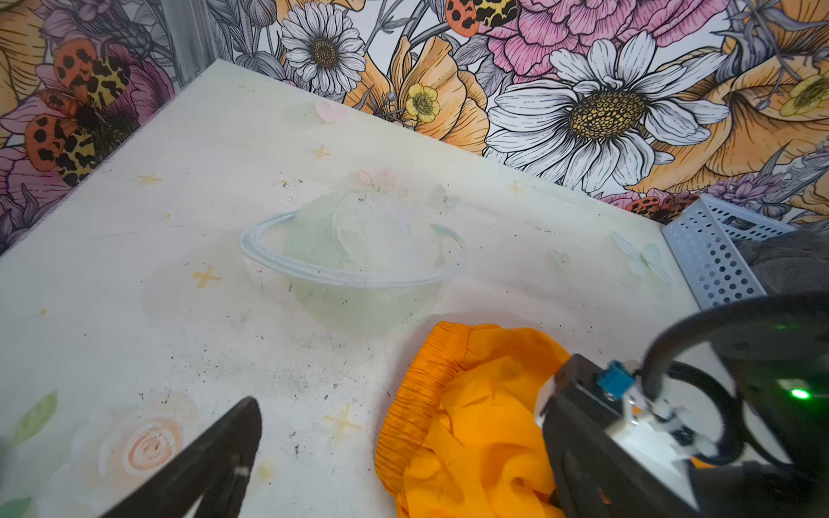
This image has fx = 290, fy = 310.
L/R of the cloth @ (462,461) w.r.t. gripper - right
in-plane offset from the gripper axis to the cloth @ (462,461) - 4.6 centimeters to the right, 14.4 centimeters down
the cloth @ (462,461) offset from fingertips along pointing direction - 6.7 centimeters
